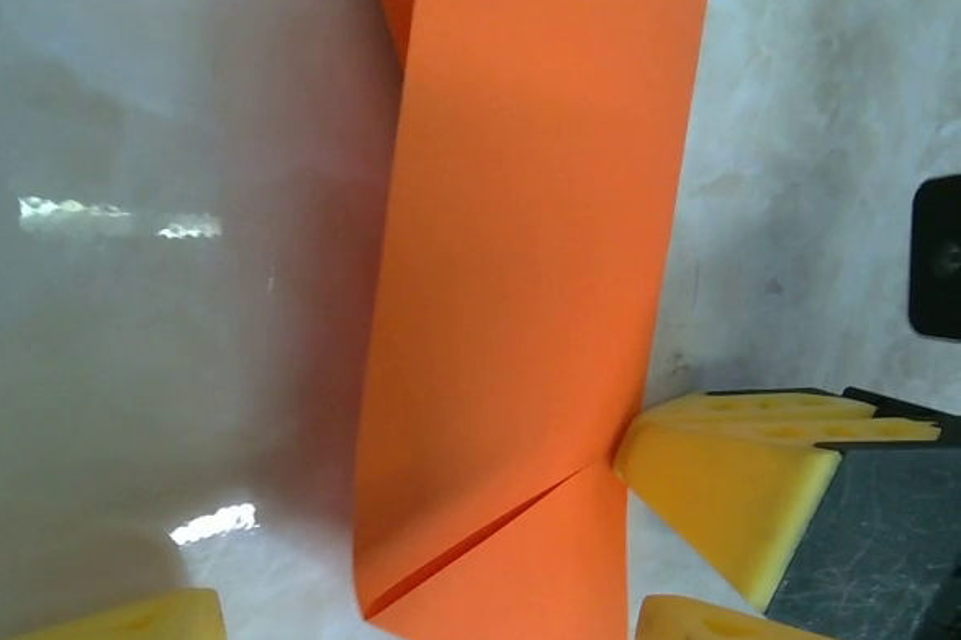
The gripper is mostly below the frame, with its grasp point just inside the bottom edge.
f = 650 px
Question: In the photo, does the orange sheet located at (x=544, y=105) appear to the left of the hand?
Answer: no

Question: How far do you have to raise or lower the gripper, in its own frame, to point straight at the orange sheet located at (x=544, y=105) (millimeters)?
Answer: Aligning the fingers with the orange sheet located at (x=544, y=105), as seen in the wrist camera, takes a vertical move of 67mm up.

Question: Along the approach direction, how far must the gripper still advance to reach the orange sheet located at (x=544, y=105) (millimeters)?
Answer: Only counting the approach direction, the orange sheet located at (x=544, y=105) is forward of the fingertip plane by 54mm.

